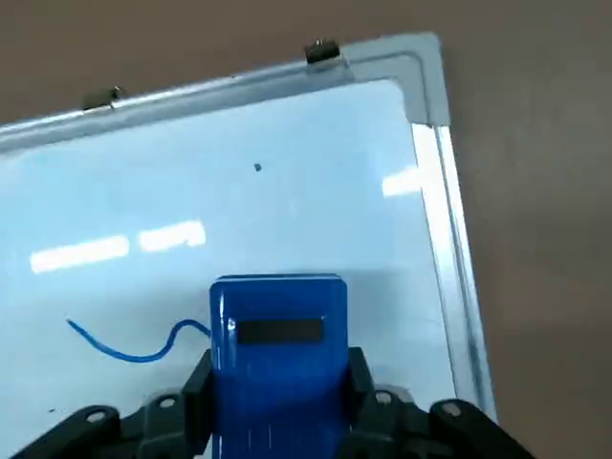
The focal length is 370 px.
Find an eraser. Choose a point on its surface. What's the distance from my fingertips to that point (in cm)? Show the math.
Where the fingertips would meet: at (286, 360), depth ≈ 15.6 cm
Eraser: at (277, 334), depth ≈ 13.1 cm
Ahead = object depth − fingertip depth = 13.1 − 15.6 = -2.5 cm
Right of the fingertips ≈ -0.2 cm
Down from the fingertips ≈ -1.8 cm
Straight-line distance = √(ahead² + right² + down²) = √((-2.5)² + (-0.2)² + (-1.8)²) = 3.1 cm
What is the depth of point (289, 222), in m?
0.185
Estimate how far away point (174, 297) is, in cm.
19.3
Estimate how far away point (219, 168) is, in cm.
19.0
